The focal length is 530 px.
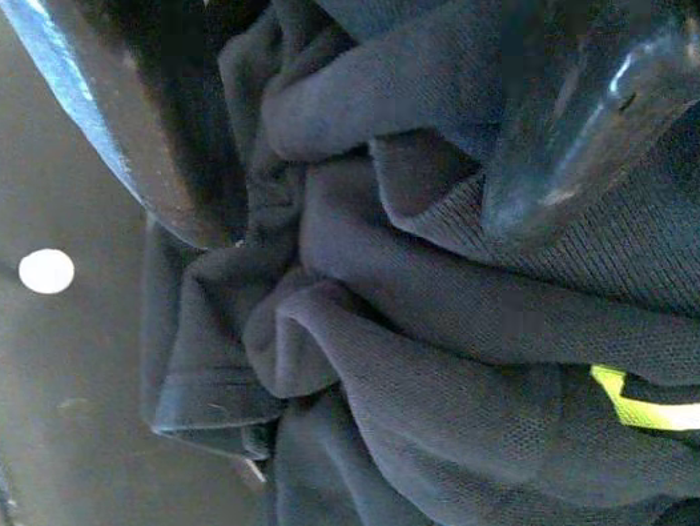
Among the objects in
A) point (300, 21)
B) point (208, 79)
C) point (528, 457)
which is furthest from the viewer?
point (300, 21)

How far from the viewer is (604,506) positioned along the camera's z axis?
0.109 metres

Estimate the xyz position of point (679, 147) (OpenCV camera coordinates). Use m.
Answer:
(0.054, -0.019, 0.088)

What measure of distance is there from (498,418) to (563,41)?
0.067 meters

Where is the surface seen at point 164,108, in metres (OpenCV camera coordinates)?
(-0.022, -0.019, 0.063)

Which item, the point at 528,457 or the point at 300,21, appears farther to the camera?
the point at 300,21

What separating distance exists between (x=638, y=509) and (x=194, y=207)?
0.110 meters

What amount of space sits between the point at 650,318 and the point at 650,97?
0.045 meters

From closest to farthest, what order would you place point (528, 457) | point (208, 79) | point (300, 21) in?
point (208, 79), point (528, 457), point (300, 21)

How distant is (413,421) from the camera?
0.107 meters

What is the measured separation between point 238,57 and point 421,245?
3.55 inches

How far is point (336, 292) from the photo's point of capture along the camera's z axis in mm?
129

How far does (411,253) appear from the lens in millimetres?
119

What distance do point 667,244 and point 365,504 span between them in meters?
0.094

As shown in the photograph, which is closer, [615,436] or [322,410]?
[615,436]

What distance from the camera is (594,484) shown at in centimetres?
10.5

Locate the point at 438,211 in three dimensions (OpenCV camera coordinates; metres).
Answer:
(0.018, -0.010, 0.106)

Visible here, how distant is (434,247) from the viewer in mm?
117

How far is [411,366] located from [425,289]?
0.017m

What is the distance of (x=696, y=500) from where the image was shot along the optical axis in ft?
0.379

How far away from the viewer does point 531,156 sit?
84 mm

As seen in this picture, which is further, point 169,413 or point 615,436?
point 169,413

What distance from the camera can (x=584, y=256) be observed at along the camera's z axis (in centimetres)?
10.2
